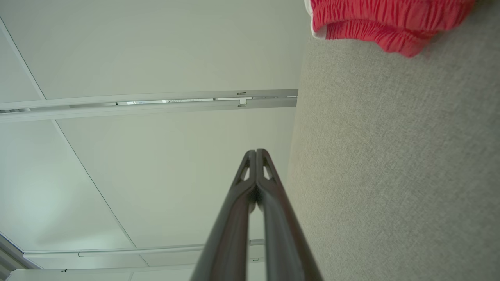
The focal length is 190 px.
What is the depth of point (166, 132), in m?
0.80
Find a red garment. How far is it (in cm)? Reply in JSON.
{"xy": [398, 24], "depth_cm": 10.5}
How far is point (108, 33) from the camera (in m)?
0.61
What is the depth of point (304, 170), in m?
0.37
